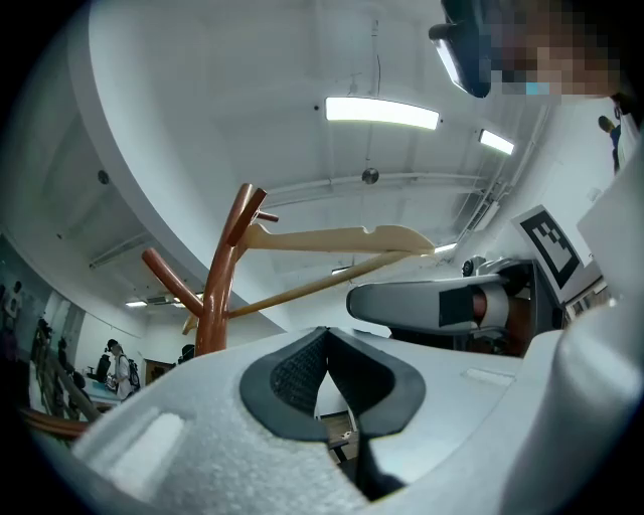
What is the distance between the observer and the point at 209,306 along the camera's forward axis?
138mm

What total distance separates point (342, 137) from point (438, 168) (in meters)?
1.916

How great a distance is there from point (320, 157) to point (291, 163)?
1.350ft

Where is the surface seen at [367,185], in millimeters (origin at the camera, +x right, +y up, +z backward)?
(731, 1112, -2263)

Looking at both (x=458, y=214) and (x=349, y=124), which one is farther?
(x=458, y=214)

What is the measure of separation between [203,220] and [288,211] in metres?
1.381

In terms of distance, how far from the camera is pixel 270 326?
2.639 meters

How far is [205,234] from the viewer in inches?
46.55

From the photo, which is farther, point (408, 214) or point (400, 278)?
point (400, 278)

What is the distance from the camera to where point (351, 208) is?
2.575 meters

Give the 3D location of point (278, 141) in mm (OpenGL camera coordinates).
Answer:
(-559, 1446, -1631)

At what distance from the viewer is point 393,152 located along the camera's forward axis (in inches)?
75.81

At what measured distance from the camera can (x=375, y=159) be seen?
6.546ft

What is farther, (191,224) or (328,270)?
(328,270)

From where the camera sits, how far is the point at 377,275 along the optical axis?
3.988 m

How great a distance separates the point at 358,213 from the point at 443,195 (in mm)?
1967

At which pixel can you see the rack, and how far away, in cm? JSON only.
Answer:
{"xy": [216, 293], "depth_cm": 15.1}

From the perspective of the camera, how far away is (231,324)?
12.188 feet
